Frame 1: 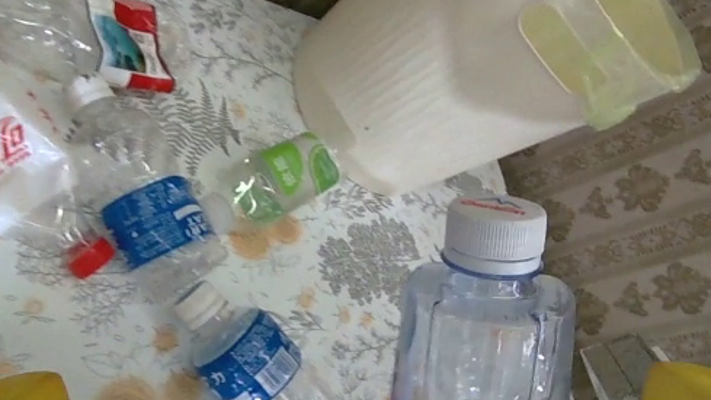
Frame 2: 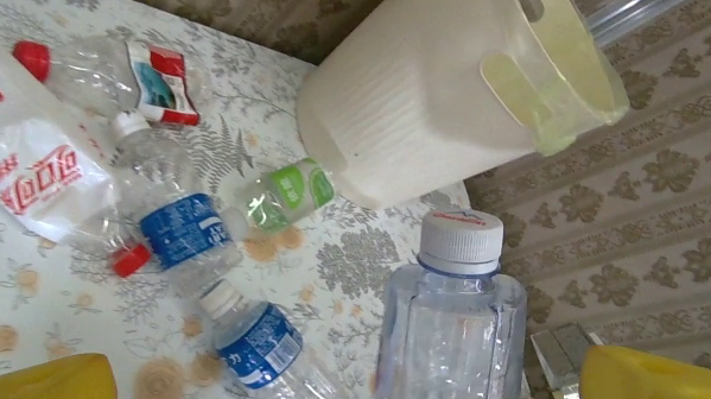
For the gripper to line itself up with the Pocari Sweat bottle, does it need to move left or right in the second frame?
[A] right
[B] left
[B]
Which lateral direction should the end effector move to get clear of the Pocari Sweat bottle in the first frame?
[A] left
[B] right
[B]
